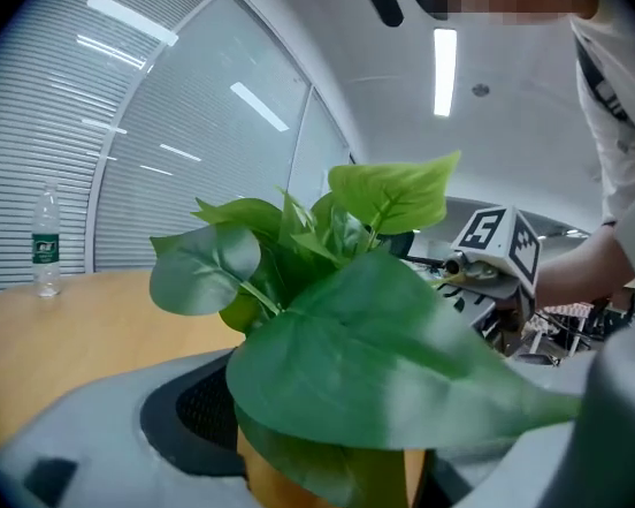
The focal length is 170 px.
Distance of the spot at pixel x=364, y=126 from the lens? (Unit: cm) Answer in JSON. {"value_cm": 253.4}
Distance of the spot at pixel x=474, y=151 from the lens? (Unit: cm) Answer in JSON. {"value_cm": 206.3}
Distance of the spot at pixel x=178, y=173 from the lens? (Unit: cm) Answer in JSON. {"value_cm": 61.6}
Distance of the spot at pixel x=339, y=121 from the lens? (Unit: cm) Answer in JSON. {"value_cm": 181.2}
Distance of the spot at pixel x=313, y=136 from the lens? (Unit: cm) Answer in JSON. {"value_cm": 143.1}
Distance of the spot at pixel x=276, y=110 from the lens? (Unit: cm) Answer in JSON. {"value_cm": 99.7}
